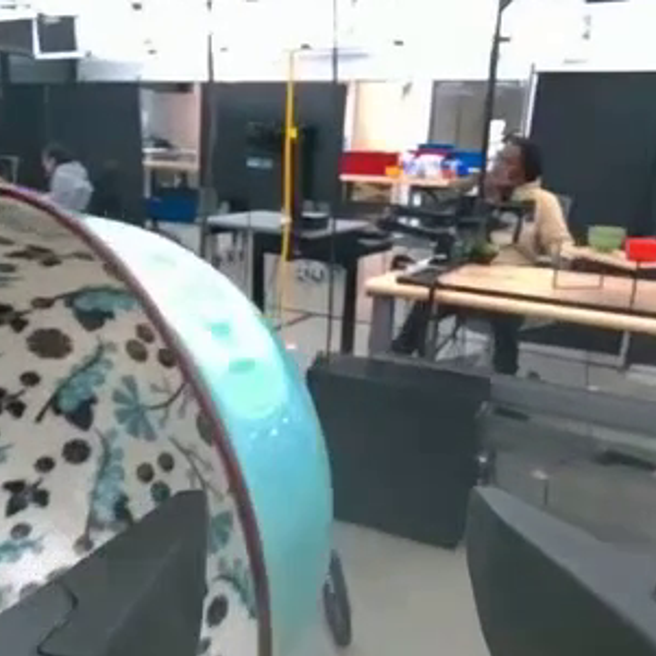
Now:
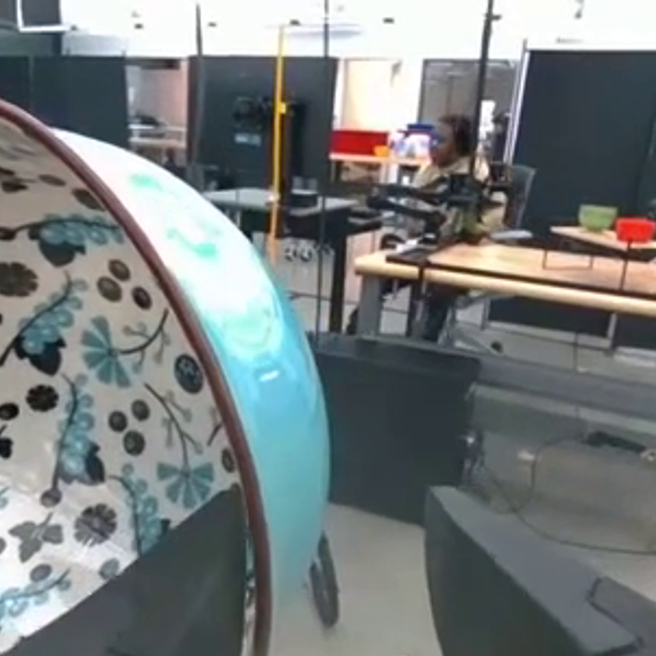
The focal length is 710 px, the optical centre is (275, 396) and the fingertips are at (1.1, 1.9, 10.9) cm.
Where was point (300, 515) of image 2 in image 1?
[306, 548]
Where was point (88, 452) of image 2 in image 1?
[118, 501]
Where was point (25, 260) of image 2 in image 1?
[61, 326]
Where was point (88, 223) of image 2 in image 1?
[116, 292]
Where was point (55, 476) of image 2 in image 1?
[88, 524]
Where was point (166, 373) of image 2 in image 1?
[189, 427]
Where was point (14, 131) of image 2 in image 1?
[52, 222]
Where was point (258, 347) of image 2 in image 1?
[264, 407]
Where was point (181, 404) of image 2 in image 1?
[203, 456]
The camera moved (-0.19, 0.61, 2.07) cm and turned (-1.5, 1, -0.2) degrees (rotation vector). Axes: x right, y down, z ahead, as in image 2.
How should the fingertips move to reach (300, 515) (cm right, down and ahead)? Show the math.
In image 1: (306, 548)
Lens distortion: small
Corrected for the turn = (306, 548) rotated by (1.5, -1, 0.2) degrees = (293, 529)
Disparity in y = 529 − 515 = 14 px
Pixels from centre = 529 − 396 = 133 px
Depth = (focal length × move down − pixels from centre × move ahead) / disparity = (710 × 0.61 − 133 × 2.07) / 14 = (433.1 − 275.31) / 14 = 157.79 / 14 = 11.3 cm
Right of the camera = (x − centre x) × depth / focal length = (300 − 275) × 11.3 / 710 = 0.4 cm
Down from the camera = (y − centre y) × depth / focal length = (515 − 396) × 11.3 / 710 = 1.9 cm
From the fingertips = (right, down, depth) − fingertips = (0.4, 1.9, 11.3) − (1.1, 1.9, 10.9) = (-0.7, 0.0, 0.4) cm
Between the fingers? yes
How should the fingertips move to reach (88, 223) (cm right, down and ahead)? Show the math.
In image 1: (116, 292)
Lens distortion: small
Corrected for the turn = (116, 292) rotated by (1.5, -1, 0.2) degrees = (103, 272)
Disparity in y = 272 − 223 = 49 px
Pixels from centre = 272 − 396 = -124 px
Depth = (focal length × move down − pixels from centre × move ahead) / disparity = (710 × 0.61 − (-124) × 2.07) / 49 = (433.1 − (-256.68)) / 49 = 689.78 / 49 = 14.1 cm
Right of the camera = (x − centre x) × depth / focal length = (88 − 275) × 14.1 / 710 = -3.7 cm
Down from the camera = (y − centre y) × depth / focal length = (223 − 396) × 14.1 / 710 = -3.4 cm
From the fingertips = (right, down, depth) − fingertips = (-3.7, -3.4, 14.1) − (1.1, 1.9, 10.9) = (-4.8, -5.3, 3.2) cm
Between the fingers? no
